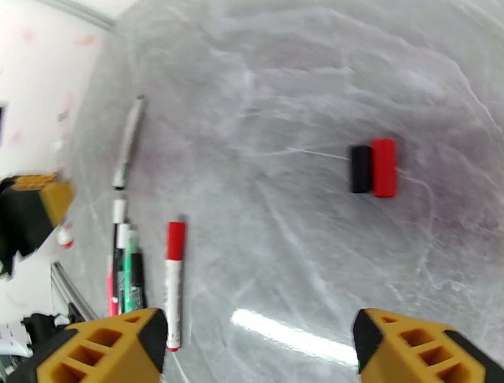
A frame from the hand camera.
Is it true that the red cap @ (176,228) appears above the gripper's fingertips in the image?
Yes.
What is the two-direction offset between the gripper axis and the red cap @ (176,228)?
Left: 84 millimetres, down: 62 millimetres.
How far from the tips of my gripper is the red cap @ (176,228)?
183 millimetres.
